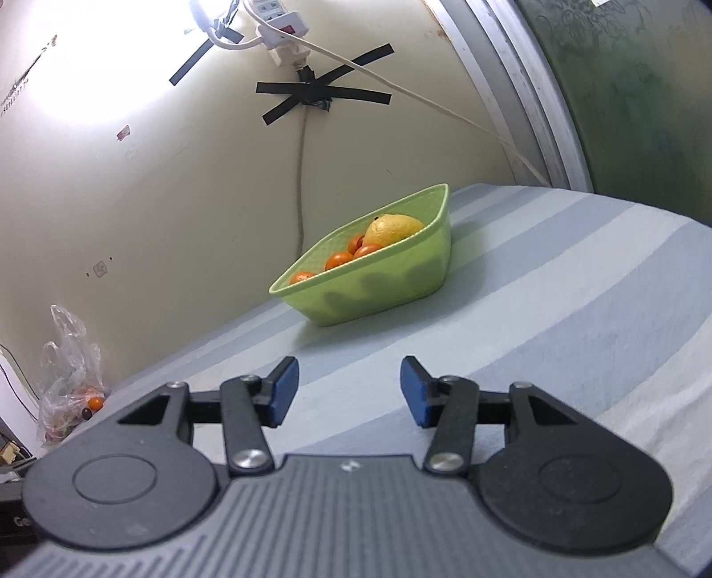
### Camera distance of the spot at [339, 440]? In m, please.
0.170

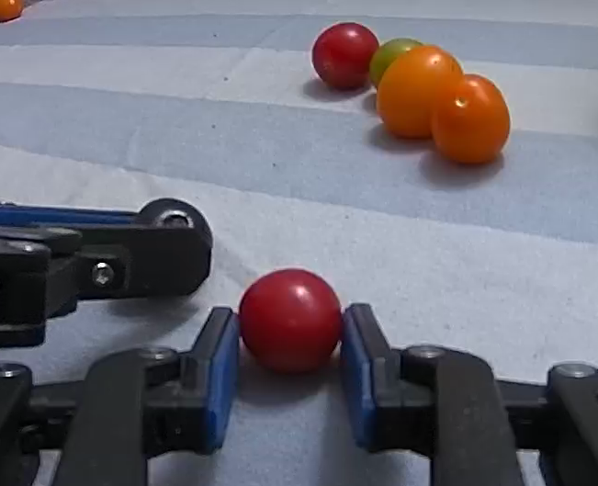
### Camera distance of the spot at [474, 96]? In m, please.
0.214

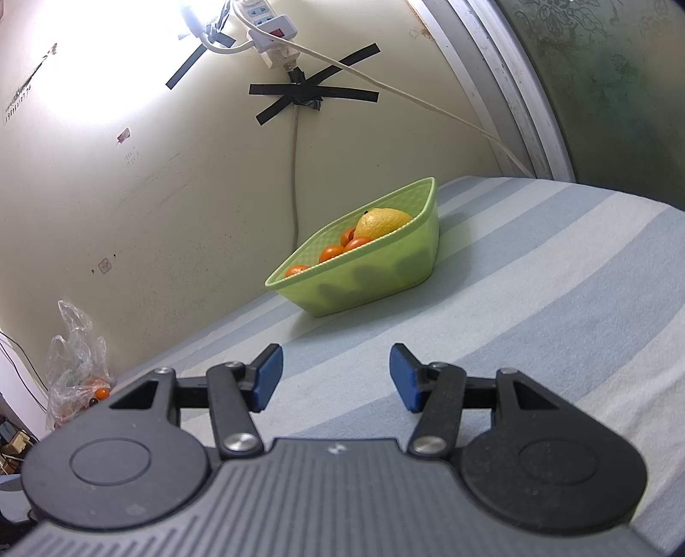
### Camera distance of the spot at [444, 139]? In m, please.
0.494

